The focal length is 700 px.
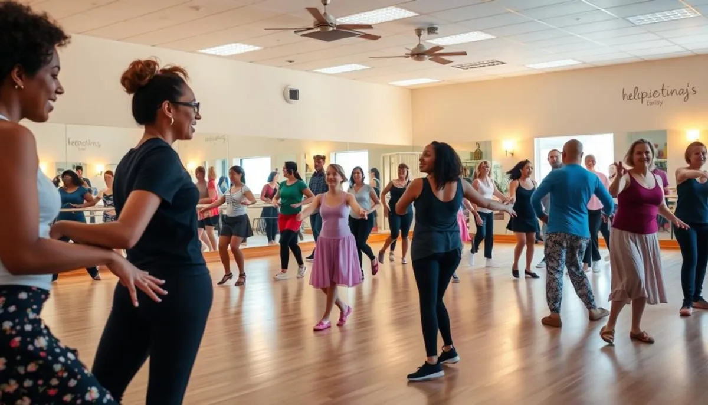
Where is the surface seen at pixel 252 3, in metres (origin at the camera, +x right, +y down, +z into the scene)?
(-1.26, -2.45, 8.60)

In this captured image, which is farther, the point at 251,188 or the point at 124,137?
the point at 251,188

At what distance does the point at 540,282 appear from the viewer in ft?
27.1

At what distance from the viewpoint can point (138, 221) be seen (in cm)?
169

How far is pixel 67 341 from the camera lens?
5305 mm

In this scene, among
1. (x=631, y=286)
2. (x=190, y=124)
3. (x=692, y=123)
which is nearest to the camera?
(x=190, y=124)

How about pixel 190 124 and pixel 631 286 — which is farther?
pixel 631 286

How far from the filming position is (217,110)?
39.2 ft

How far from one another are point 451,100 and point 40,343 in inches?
590

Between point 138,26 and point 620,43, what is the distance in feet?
24.9

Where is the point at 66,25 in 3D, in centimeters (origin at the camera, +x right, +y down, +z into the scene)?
(-384, -237, 932)

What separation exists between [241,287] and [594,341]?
4.50m

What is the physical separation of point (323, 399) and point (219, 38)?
25.3 feet

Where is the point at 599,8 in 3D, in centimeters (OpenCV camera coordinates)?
(323, -255, 916)

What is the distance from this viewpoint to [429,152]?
14.2 feet

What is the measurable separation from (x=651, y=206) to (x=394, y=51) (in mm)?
7479

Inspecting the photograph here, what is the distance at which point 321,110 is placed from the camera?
1410 cm

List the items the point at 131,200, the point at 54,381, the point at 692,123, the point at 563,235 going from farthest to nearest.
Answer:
the point at 692,123, the point at 563,235, the point at 131,200, the point at 54,381

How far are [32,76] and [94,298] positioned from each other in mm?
6666

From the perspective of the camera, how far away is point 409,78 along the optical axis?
1490cm

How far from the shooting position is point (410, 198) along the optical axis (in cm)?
434

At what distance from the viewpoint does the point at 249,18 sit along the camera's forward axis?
9266mm

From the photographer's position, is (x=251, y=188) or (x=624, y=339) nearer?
(x=624, y=339)
